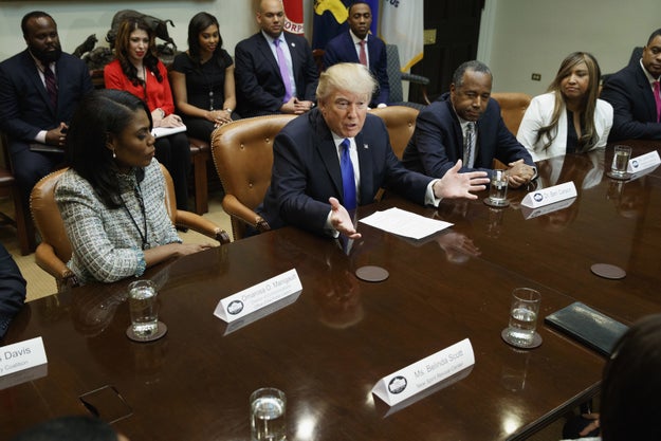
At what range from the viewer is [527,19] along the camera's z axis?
21.8 feet

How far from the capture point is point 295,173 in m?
2.16

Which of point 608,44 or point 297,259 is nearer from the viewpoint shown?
point 297,259

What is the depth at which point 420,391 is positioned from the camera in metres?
1.17

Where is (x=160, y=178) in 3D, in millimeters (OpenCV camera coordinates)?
(-584, -145, 2047)

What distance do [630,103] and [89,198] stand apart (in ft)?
10.3

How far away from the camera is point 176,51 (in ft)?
14.6

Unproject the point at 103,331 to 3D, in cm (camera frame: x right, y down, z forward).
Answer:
(-51, 25, 134)

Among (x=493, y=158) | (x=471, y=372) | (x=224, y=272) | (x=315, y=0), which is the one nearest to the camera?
(x=471, y=372)

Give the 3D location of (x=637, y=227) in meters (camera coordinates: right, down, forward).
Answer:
(1.04, 0.03, 2.03)

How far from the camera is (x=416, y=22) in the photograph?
18.7ft

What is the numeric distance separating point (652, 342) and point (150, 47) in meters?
3.89

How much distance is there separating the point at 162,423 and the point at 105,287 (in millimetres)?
593

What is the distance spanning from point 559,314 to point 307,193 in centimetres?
107

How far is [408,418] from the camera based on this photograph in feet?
3.60

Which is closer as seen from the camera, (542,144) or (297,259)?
(297,259)

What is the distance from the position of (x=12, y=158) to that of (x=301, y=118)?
6.95ft

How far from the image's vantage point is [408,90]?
6500 mm

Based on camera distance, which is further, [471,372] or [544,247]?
[544,247]

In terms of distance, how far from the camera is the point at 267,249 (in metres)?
1.78

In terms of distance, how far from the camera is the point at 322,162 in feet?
7.18

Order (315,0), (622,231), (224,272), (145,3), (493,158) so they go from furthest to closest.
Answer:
(315,0)
(145,3)
(493,158)
(622,231)
(224,272)

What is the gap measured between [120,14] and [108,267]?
3.02 meters
